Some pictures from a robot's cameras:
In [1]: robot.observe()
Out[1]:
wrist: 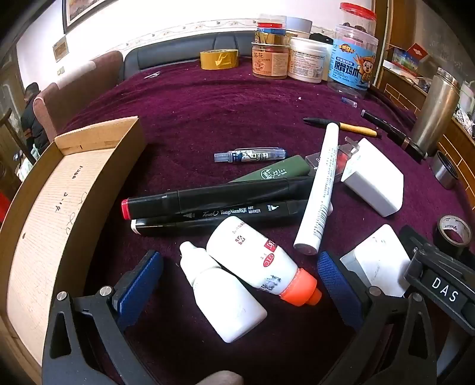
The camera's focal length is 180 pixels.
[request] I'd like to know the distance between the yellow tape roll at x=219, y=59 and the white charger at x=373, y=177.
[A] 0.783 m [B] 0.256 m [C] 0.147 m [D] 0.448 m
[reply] [D]
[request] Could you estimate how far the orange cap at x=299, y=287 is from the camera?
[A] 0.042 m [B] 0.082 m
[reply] [B]
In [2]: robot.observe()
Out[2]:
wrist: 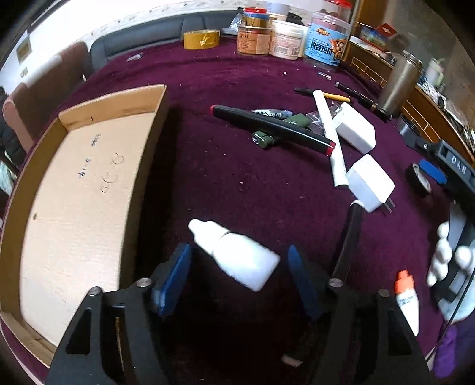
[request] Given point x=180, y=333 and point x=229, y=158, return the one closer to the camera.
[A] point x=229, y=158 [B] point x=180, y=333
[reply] [B]
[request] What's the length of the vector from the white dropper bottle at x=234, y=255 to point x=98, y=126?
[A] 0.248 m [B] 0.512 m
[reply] [A]
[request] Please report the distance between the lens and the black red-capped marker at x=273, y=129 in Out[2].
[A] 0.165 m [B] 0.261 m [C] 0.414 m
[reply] [A]
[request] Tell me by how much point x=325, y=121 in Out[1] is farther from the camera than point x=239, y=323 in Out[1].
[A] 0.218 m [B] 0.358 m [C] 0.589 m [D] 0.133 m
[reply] [D]
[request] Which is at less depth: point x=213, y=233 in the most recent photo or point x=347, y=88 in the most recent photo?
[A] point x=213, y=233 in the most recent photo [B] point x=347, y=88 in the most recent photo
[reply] [A]
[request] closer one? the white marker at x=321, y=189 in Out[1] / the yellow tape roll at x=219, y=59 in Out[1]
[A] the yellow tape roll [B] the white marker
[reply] [B]
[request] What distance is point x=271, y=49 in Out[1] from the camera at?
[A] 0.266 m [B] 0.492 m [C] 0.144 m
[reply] [A]
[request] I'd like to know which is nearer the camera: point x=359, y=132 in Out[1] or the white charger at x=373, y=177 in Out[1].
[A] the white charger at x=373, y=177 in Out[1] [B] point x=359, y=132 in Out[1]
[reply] [A]
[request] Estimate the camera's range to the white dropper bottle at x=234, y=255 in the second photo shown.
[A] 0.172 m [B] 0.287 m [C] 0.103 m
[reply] [C]
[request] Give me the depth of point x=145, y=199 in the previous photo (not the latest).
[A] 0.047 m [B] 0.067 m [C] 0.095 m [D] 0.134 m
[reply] [C]
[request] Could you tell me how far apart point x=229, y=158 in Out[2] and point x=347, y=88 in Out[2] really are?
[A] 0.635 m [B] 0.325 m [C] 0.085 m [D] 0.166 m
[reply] [B]
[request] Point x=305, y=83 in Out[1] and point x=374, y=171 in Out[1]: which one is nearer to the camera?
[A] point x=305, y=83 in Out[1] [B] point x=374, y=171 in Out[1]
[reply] [B]
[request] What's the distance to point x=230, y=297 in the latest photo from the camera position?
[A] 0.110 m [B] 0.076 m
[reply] [A]
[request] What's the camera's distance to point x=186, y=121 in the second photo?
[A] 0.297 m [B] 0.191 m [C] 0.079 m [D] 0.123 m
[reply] [B]
